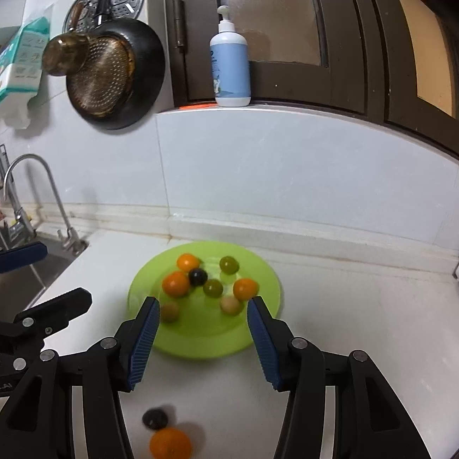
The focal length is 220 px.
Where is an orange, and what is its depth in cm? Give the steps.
Position in the image: (175, 284)
Edge pixels: (164, 291), (188, 279)
Span in pixels = √((188 − 164)² + (291 − 279)²) = 27 px
True span ≈ 3.8 cm
Depth = focal length × true span ÷ span in pixels = 220 × 3.8 ÷ 27 = 31.0 cm
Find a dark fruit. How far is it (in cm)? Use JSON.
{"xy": [156, 419], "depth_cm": 15.5}
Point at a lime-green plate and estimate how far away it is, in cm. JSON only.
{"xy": [203, 332], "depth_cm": 25.8}
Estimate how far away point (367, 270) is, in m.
0.317
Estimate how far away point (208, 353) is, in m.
0.222
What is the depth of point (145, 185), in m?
0.408
